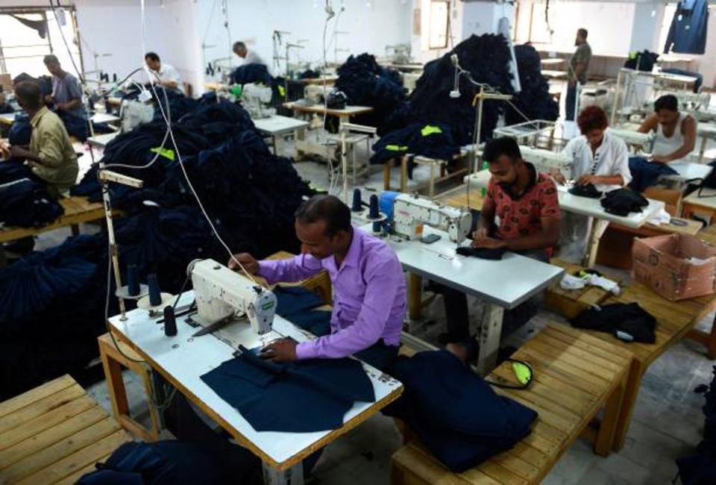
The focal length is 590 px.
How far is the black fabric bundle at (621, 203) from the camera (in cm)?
376.6
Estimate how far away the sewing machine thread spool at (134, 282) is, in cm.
225.8
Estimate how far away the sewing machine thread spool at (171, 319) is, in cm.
223.8
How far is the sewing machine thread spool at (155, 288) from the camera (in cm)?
235.2
